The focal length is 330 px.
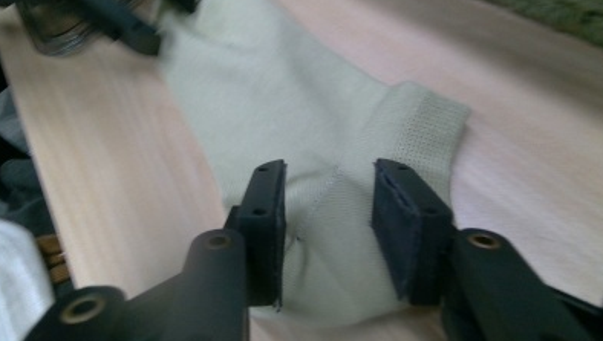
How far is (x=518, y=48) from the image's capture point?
121mm

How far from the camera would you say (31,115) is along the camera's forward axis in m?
0.194

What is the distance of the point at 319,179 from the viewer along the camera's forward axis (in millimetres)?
123

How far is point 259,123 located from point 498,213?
0.094m

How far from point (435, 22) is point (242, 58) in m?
0.087

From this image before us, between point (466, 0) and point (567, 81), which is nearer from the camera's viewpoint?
point (567, 81)

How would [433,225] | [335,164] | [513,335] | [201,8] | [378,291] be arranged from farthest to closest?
[201,8] → [335,164] → [378,291] → [433,225] → [513,335]

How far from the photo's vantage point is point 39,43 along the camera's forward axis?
8.33 inches

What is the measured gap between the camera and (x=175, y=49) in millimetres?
176

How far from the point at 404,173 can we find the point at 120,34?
0.150 m

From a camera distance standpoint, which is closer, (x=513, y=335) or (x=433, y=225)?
(x=513, y=335)

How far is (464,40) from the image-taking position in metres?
0.129

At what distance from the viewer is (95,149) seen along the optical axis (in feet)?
0.547

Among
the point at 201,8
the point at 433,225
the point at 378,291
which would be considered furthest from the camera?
the point at 201,8

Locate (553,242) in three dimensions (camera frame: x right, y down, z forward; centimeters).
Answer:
(7.2, 2.1, 9.5)

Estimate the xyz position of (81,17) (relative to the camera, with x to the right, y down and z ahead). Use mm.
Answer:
(-104, -73, 155)

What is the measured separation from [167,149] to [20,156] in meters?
0.352

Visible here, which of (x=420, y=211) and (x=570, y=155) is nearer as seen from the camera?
(x=420, y=211)

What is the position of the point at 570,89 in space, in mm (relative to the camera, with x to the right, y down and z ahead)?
(90, -27, 110)

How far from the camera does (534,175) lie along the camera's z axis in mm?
103

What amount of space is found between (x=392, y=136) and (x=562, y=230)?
0.055m

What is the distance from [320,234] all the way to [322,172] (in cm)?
2.4

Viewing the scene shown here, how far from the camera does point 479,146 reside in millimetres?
111
